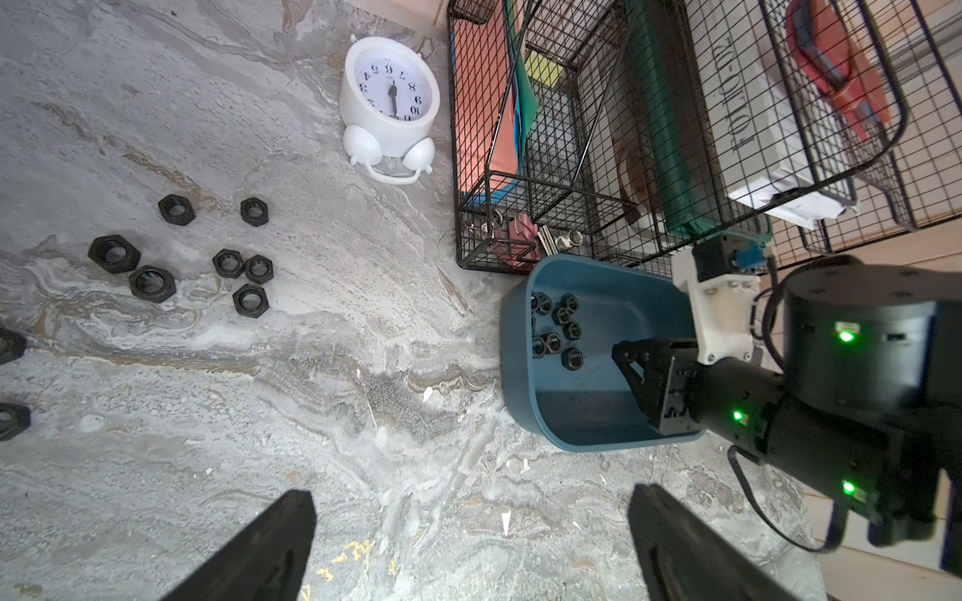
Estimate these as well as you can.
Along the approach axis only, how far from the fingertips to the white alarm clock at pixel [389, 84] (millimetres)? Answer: roughly 301 millimetres
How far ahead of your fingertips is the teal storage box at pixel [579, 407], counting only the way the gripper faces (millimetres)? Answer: roughly 212 millimetres
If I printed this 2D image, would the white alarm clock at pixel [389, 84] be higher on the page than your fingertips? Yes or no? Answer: yes
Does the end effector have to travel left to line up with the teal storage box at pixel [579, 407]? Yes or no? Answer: no
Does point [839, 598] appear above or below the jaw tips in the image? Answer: below
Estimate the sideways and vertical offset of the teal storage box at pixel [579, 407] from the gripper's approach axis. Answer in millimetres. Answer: 114 millimetres to the right, 164 millimetres down
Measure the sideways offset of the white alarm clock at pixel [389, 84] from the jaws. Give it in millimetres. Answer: 76 millimetres to the left
